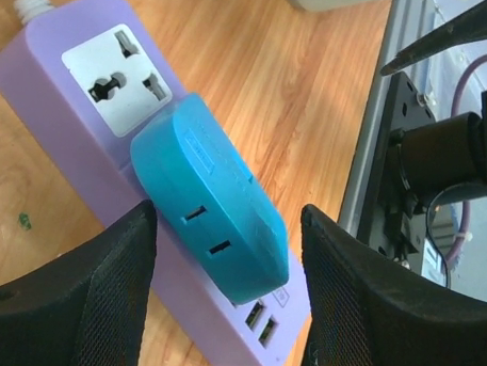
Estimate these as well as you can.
Question: If pixels are streamed from the bottom row upward, does the purple power strip at [46, 76] arrive before the blue plug at [196, 161]?
[A] yes [B] no
Answer: B

Question: Which way should the purple power strip at [46, 76] slide to get farther from the centre of the photo, right or left?
[A] left [B] right
Answer: A

Question: Splitting the photo down the middle, which half would be safe to throw away if the purple power strip at [46, 76] is needed, right or left?
[A] left [B] right
Answer: B

